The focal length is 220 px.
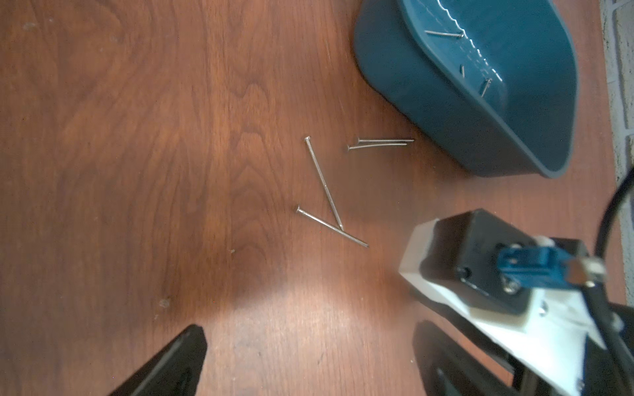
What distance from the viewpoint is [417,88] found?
176 millimetres

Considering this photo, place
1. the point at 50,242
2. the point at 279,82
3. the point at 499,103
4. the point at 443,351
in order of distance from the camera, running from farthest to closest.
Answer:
1. the point at 499,103
2. the point at 279,82
3. the point at 50,242
4. the point at 443,351

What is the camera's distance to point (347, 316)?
18.0 cm

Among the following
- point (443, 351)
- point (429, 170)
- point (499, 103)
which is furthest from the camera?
point (499, 103)

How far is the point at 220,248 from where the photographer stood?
14.3cm

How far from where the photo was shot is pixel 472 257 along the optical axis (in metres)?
0.10

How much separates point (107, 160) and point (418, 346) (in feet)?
0.58

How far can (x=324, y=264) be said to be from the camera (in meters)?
0.17

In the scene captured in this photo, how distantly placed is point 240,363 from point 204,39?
0.20 metres

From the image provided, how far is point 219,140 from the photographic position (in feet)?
0.48

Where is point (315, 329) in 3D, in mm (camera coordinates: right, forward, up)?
(2, 168, -91)

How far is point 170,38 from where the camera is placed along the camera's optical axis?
138mm

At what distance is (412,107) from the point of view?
0.20 m

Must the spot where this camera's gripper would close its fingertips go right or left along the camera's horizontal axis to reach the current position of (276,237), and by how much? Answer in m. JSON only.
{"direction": "left", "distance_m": 0.026}

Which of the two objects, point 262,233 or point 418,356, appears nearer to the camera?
point 418,356

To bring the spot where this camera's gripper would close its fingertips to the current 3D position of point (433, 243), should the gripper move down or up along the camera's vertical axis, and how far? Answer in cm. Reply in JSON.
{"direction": "up", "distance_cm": 2.8}

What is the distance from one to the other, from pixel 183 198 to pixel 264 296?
80 mm

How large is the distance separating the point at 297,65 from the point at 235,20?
0.05m

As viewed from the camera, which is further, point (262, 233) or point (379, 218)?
point (379, 218)

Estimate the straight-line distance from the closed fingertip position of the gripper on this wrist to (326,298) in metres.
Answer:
0.08

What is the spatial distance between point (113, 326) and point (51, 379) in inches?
1.18

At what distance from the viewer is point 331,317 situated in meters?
0.17

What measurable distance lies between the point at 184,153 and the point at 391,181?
0.17 meters

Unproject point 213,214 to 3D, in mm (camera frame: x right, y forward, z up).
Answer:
(-64, 142, -8)

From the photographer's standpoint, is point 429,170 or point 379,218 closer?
point 379,218

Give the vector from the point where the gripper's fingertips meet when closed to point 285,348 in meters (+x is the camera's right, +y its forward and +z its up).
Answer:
(-0.020, 0.062, -0.048)

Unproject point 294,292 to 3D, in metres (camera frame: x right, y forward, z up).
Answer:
(-0.014, 0.162, -0.063)
